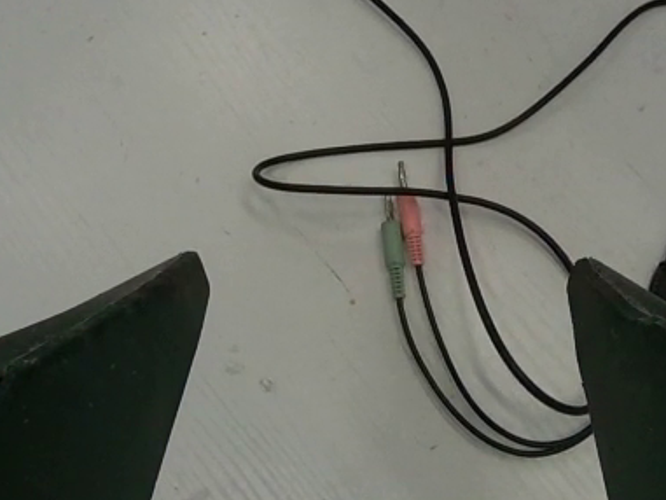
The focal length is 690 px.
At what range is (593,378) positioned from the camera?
13.1cm

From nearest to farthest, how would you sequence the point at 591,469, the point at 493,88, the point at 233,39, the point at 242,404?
the point at 591,469 → the point at 242,404 → the point at 493,88 → the point at 233,39

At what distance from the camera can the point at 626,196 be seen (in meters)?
0.29

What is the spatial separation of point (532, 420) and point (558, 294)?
5.3 centimetres

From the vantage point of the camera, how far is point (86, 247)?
1.032 ft

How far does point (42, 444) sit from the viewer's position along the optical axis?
0.09 meters

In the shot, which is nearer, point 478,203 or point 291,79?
point 478,203

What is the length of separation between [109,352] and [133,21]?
0.899 feet

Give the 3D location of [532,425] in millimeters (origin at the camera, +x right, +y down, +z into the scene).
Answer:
(80, 70, 271)

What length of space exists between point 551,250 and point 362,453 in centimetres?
11.5

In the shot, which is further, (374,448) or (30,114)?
(30,114)

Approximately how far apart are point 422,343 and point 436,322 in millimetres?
10

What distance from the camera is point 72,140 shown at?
329 mm

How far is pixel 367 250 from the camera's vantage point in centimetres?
29.8

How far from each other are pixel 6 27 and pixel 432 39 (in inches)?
8.32

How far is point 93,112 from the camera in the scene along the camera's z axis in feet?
1.09

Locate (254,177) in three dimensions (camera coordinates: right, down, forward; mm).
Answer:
(-34, -33, 311)

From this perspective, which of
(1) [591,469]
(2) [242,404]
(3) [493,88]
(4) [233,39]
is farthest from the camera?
(4) [233,39]

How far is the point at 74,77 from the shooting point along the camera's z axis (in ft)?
1.11

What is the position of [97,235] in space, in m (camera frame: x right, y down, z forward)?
(-0.103, -0.007, 0.315)

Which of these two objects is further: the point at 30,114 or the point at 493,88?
the point at 30,114

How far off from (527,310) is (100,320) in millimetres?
210

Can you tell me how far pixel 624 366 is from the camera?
112 mm
